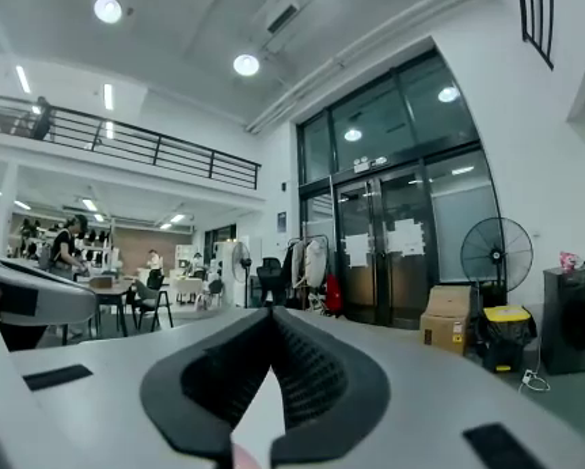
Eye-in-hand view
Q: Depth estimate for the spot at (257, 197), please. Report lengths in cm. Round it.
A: Looking through the camera, the spot at (257, 197) is about 553 cm away.
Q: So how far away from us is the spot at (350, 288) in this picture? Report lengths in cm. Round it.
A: Seen from the camera, the spot at (350, 288) lies at a depth of 398 cm.
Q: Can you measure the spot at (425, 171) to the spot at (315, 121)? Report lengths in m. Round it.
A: In the real scene, the spot at (425, 171) and the spot at (315, 121) are separated by 3.21 m, point to point.
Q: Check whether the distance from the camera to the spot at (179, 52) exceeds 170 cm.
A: yes
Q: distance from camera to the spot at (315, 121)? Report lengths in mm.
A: Measured from the camera, the spot at (315, 121) is 5005 mm away.
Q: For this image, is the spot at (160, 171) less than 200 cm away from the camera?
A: no
